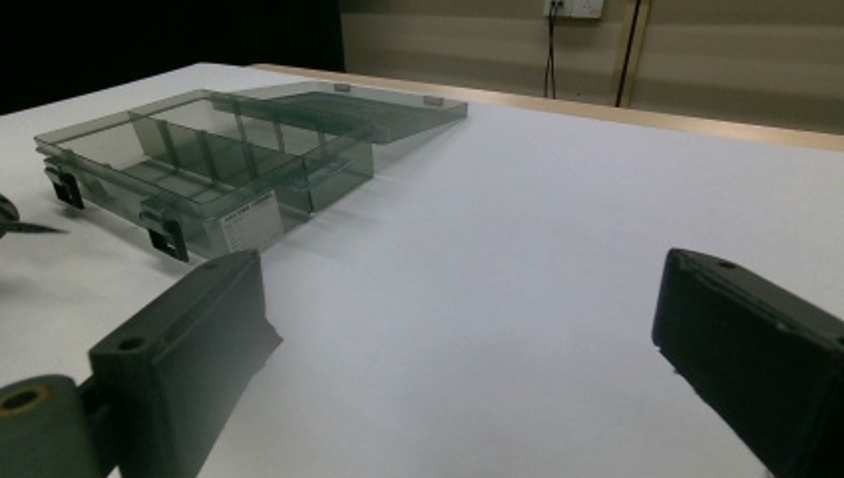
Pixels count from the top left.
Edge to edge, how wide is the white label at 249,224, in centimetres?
~3.3 centimetres
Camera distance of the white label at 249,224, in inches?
~8.9 inches
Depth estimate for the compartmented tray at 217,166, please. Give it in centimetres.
~30.1 centimetres
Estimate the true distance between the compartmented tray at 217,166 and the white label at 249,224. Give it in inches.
~4.0 inches
